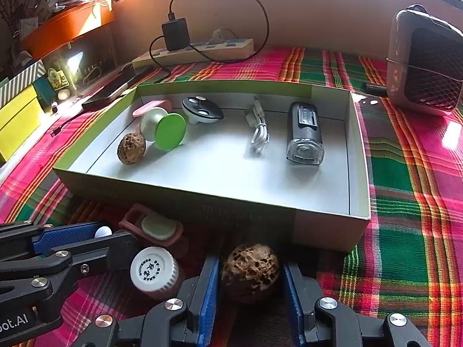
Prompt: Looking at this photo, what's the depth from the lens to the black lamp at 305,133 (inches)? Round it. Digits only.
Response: 7

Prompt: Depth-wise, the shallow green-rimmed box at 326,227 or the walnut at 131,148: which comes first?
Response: shallow green-rimmed box

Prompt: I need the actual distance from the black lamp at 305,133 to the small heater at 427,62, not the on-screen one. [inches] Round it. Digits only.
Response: 8

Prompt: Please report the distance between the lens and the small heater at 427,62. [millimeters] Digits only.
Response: 173

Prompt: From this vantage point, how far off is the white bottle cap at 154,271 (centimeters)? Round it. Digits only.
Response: 11

